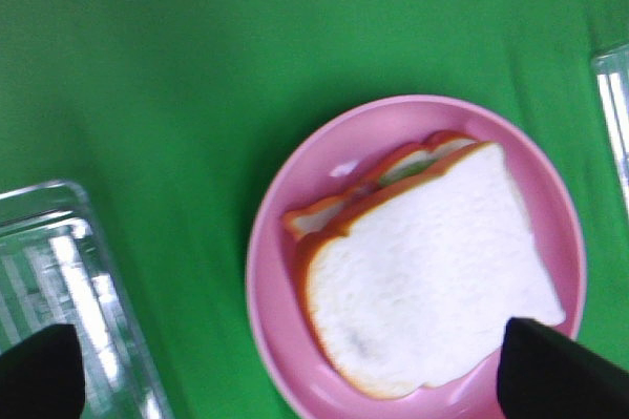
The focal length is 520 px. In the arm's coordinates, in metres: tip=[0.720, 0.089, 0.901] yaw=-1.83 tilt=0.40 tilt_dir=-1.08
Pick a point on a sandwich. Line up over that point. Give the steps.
Sandwich: pixel (430, 276)
Where the gripper would land: (192, 247)
Gap right in the image ~ 0.123 m
Gap up in the image ~ -0.014 m
Image right, in the arm's axes = (cos(yaw), sin(yaw)) = (cos(-1.83), sin(-1.83)) = (-0.256, -0.967)
Image up, in the arm's axes = (-sin(yaw), cos(yaw)) = (0.967, -0.256)
Move = gap right * image right + gap up * image up = 0.123 * (-0.256, -0.967) + (-0.014) * (0.967, -0.256) = (-0.045, -0.115) m
Goal = tip + move = (0.720, 0.089) + (-0.045, -0.115) = (0.675, -0.026) m
Distance to move = sqrt((-0.045)**2 + (-0.115)**2) = 0.123 m
Already lined up (within 0.02 m)? 0.123 >= 0.02, so no
